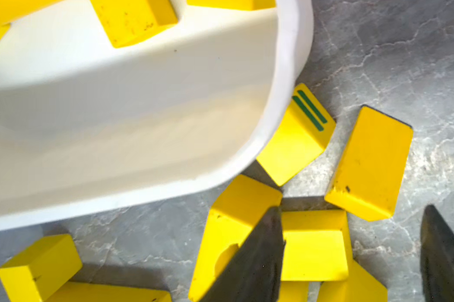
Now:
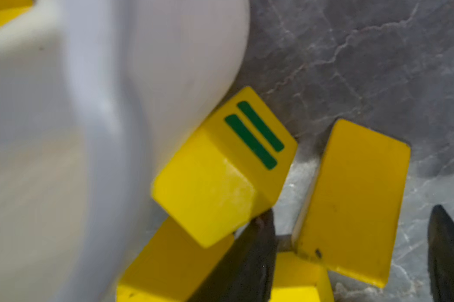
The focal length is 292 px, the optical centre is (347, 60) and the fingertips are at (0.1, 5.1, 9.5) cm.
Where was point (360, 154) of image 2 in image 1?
[377, 131]
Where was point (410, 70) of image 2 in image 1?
[413, 73]
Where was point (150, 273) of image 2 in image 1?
[232, 202]
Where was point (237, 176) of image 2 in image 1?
[302, 132]
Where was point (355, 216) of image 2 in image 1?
[372, 168]
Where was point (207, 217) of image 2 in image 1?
[280, 161]
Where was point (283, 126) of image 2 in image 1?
[325, 110]
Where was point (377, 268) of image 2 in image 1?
[387, 203]
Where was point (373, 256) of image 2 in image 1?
[384, 195]
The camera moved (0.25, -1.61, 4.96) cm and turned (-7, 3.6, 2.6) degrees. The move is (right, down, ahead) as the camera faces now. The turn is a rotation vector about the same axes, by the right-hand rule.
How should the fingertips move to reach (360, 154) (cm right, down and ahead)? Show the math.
Same point in image 1: (377, 131)
Lens distortion: small
With the camera's turn undone = (377, 131) rotated by (7, -3.6, -2.6) degrees = (360, 93)
Disparity in y = 93 - 154 = -61 px
Pixels from centre = 93 - 60 = 33 px
Depth = (focal length × move down - pixels from centre × move ahead) / disparity = (292 × (-1.61) - 33 × 4.96) / (-61) = (-470.12 - 163.68) / (-61) = -633.8 / (-61) = 10.4 cm
Right of the camera ≈ 0.4 cm
Down from the camera ≈ 3.1 cm
From the fingertips = (right, down, depth) - fingertips = (0.4, 3.1, 10.4) - (0.1, 5.1, 9.5) = (0.3, -2.0, 0.9) cm
Between the fingers? no
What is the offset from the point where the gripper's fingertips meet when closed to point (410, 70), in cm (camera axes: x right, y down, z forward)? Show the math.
Same point in image 1: (413, 73)
Lens distortion: small
With the camera's turn undone = (413, 73) rotated by (7, -3.6, -2.6) degrees = (394, 35)
Disparity in y = 35 - 70 = -35 px
Pixels from centre = 35 - 60 = -25 px
Depth = (focal length × move down - pixels from centre × move ahead) / disparity = (292 × (-1.61) - (-25) × 4.96) / (-35) = (-470.12 - (-124)) / (-35) = -346.12 / (-35) = 9.9 cm
Right of the camera = (x - centre x) × depth / focal length = (410 - 347) × 9.9 / 292 = 2.1 cm
Down from the camera = (y - centre y) × depth / focal length = (70 - 60) × 9.9 / 292 = 0.3 cm
From the fingertips = (right, down, depth) - fingertips = (2.1, 0.3, 9.9) - (0.1, 5.1, 9.5) = (2.0, -4.8, 0.4) cm
Between the fingers? no
